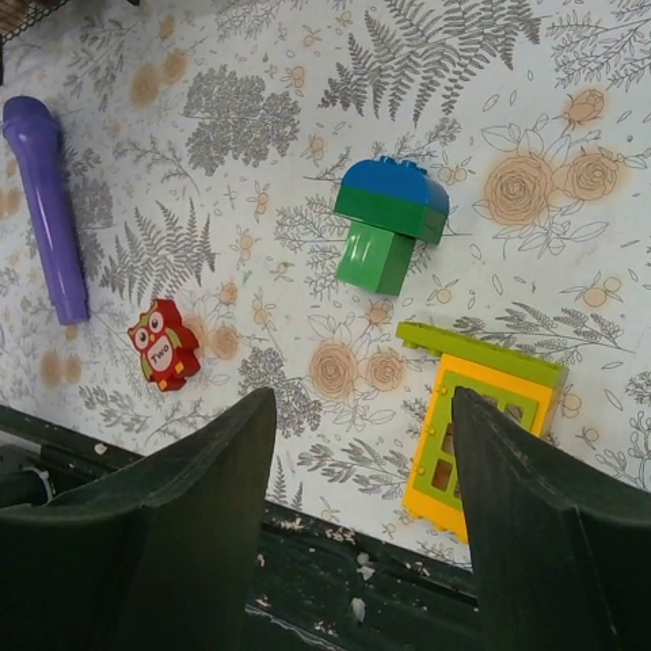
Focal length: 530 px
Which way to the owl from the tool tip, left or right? left
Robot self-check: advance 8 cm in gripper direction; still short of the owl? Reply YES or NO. YES
